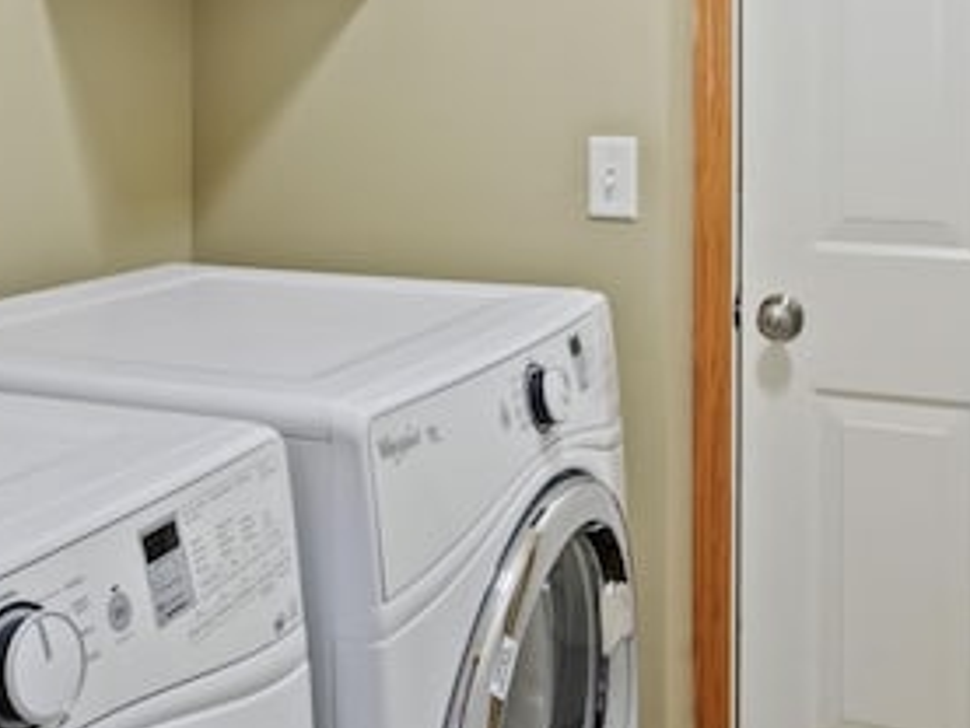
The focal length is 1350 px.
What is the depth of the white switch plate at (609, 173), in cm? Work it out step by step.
Edge pixels: (613, 134), (613, 221)
Real size ≈ 13.1 cm
Size in the image = 221 - 134 = 87 px
Depth = focal length · real size / size in the image = 1350 · 13.1 / 87 = 203.3 cm
